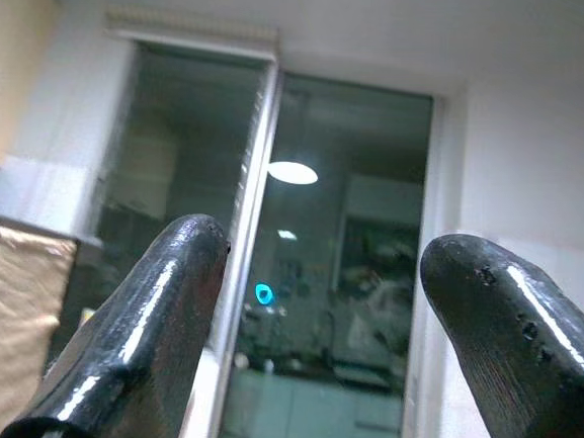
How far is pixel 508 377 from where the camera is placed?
2.72 inches

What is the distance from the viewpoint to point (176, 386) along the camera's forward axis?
0.070 m

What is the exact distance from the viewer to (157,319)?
6.2 centimetres

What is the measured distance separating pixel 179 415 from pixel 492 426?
0.057 m

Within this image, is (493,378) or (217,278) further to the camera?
(217,278)

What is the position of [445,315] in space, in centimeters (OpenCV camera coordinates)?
(3.4, 2.2, 9.1)

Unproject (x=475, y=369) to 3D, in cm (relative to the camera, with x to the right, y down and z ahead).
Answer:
(3.6, 2.9, 7.9)

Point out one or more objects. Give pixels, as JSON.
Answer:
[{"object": "glass door", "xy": [306, 305]}]

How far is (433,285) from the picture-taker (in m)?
0.095

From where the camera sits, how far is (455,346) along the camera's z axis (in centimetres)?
8.6

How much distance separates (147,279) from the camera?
0.068 meters

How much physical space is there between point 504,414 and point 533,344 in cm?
1.6

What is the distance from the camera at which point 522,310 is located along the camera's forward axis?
67 millimetres

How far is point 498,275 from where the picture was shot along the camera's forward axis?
0.073 m

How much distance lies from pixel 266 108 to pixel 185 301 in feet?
4.471

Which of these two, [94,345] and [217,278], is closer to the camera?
[94,345]
